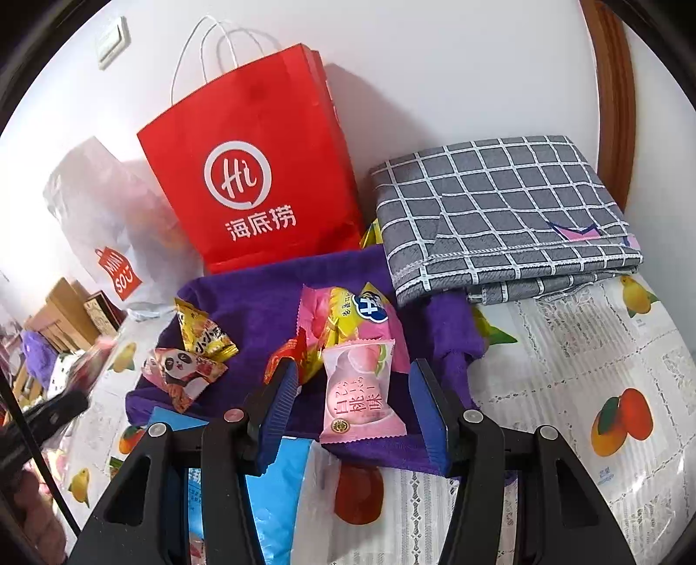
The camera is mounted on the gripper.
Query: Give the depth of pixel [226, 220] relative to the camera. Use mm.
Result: About 293 millimeters
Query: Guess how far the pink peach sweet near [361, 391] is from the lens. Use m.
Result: About 0.158 meters
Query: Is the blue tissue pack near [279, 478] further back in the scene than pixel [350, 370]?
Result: No
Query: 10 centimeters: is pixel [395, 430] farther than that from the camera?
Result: Yes
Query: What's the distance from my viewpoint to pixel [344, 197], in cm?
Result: About 27.6 centimeters
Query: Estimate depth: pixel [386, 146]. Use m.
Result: About 0.333 meters
